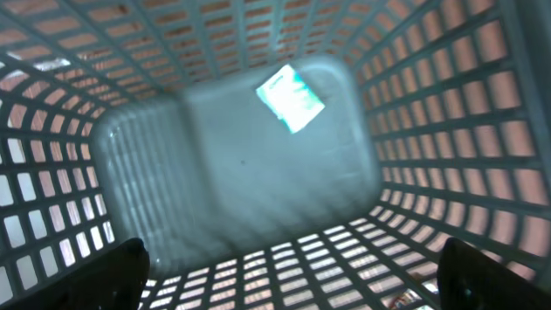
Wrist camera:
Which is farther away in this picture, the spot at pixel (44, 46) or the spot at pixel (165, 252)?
The spot at pixel (165, 252)
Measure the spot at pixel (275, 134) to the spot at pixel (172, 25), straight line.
193 mm
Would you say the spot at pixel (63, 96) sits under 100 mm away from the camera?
No
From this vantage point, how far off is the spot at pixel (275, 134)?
388 mm
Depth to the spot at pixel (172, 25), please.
233 mm
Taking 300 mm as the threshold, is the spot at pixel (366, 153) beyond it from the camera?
Yes
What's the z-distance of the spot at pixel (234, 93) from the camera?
380 mm
